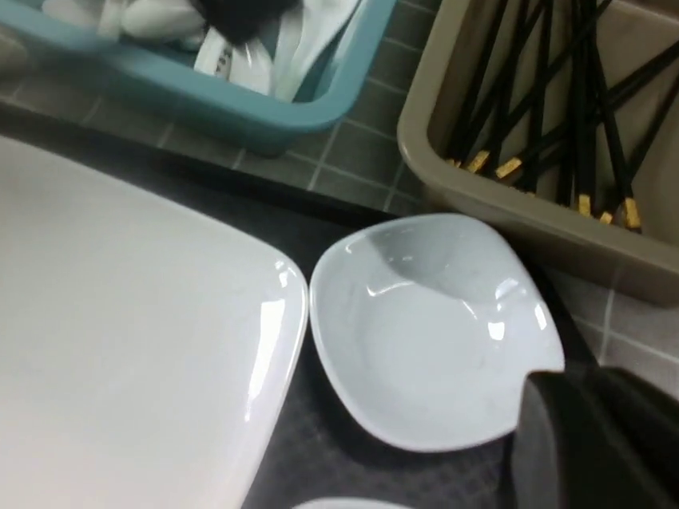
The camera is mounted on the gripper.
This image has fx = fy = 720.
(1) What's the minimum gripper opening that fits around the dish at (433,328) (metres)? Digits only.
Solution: 0.124
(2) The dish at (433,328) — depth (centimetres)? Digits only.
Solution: 40.9
